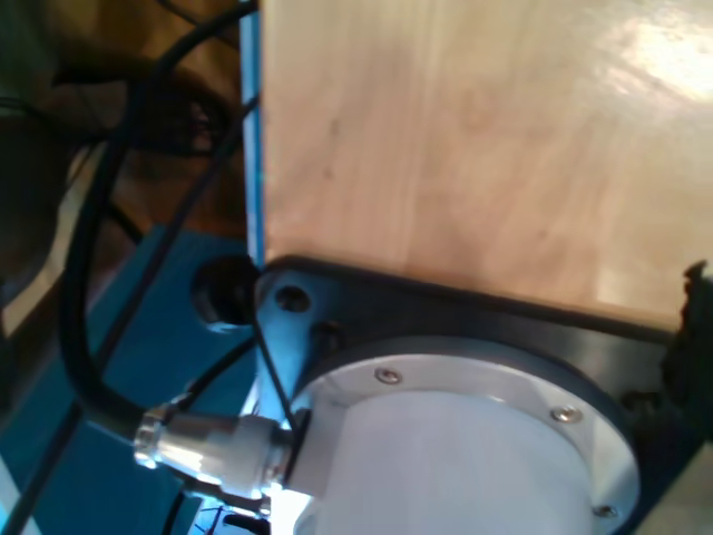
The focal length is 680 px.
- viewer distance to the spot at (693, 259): 17 centimeters.
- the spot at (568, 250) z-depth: 18 centimeters.
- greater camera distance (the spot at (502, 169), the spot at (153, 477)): The spot at (153, 477).
